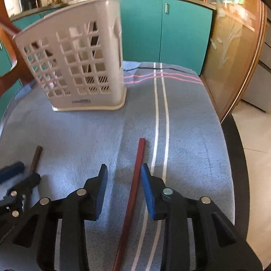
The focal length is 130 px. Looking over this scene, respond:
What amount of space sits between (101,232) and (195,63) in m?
1.33

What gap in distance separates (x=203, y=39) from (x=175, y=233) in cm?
127.9

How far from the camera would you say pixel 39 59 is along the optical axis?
113 millimetres

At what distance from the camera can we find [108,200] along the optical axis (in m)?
0.12

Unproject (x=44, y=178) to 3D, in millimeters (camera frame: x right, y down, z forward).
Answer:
(-113, 54, 125)

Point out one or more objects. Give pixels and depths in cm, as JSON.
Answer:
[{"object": "red chopstick", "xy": [137, 171], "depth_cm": 13.3}]

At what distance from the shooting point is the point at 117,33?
0.382 ft

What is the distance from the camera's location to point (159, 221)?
100 millimetres

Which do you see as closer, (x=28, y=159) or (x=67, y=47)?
(x=67, y=47)

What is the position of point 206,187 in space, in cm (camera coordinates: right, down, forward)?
(7.7, 5.5, 11.3)

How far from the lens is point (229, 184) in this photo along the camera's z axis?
0.11 m

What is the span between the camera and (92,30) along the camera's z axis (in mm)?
94

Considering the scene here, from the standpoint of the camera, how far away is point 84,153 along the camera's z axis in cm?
14.7

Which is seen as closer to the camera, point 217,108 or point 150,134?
point 150,134

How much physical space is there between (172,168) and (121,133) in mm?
76

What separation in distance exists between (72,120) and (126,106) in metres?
0.09

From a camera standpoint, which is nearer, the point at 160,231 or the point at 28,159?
the point at 160,231

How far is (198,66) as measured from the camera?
100.5 centimetres
